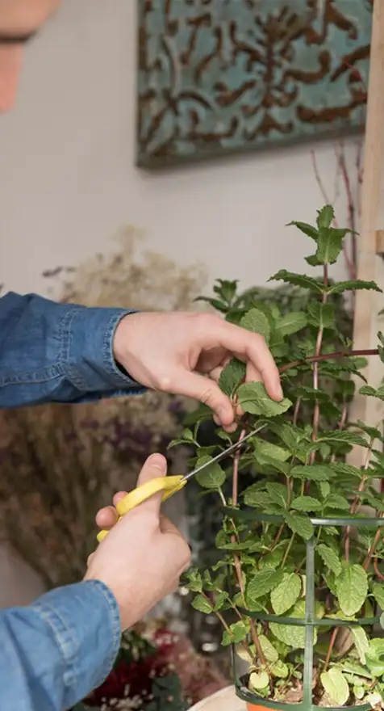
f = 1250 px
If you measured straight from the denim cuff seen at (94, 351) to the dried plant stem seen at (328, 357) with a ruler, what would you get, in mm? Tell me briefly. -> About 235 mm apart.
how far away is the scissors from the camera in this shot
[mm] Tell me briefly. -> About 998 mm.
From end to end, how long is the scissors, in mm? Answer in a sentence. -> That's around 160 mm.
